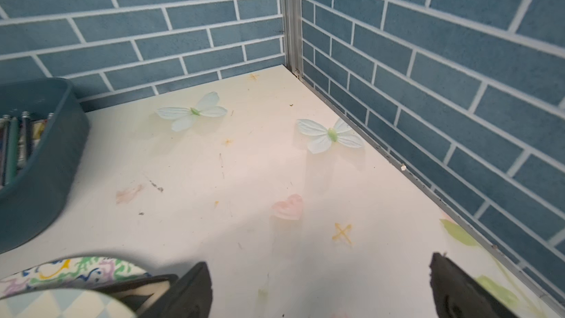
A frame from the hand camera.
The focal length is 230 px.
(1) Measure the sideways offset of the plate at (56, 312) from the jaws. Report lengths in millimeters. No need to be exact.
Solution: left 198 millimetres
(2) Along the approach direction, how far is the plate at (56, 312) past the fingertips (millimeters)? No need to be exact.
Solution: 37 millimetres
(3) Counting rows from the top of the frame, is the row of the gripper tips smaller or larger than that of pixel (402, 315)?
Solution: smaller
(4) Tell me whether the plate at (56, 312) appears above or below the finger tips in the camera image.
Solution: below
